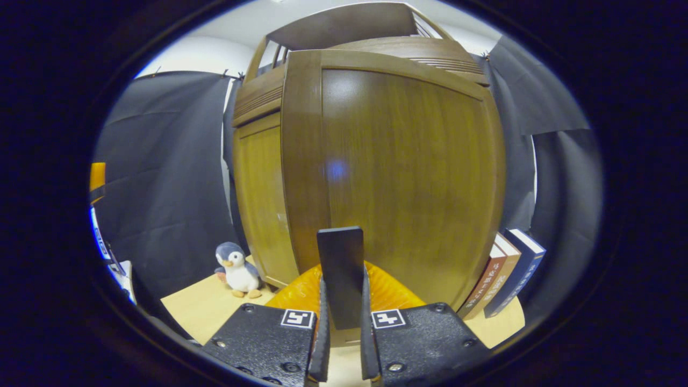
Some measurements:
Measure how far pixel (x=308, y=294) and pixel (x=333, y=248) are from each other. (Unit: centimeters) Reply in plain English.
The Euclidean distance from pixel (x=308, y=294) to pixel (x=333, y=248) measures 3.8 centimetres.
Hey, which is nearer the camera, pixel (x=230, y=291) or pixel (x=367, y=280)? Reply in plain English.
Of pixel (x=230, y=291) and pixel (x=367, y=280), the shallower in depth is pixel (x=367, y=280).
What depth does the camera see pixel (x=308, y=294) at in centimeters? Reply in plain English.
The z-distance from the camera to pixel (x=308, y=294) is 8.7 centimetres.
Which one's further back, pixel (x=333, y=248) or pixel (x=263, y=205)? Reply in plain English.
Checking pixel (x=333, y=248) against pixel (x=263, y=205), the farther from the camera turns out to be pixel (x=263, y=205).
